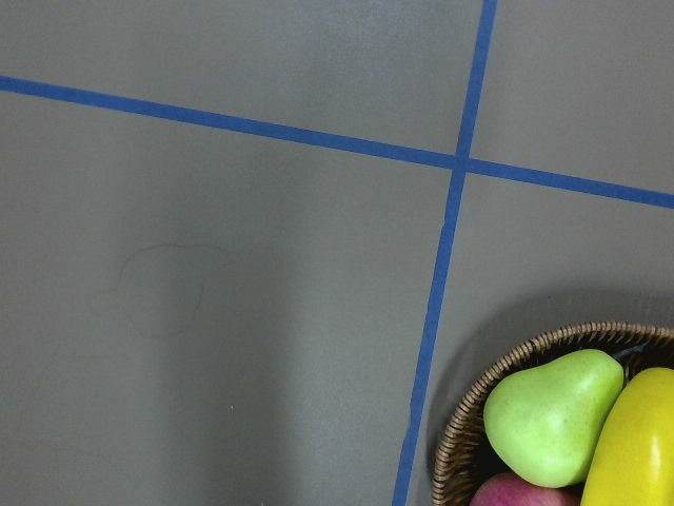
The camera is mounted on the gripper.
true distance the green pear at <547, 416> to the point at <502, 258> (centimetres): 11.6
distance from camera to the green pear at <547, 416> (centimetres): 28.2
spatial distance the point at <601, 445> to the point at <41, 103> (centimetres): 42.5
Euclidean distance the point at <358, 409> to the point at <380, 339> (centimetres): 5.4
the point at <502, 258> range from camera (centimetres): 35.4
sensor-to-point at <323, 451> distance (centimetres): 35.8
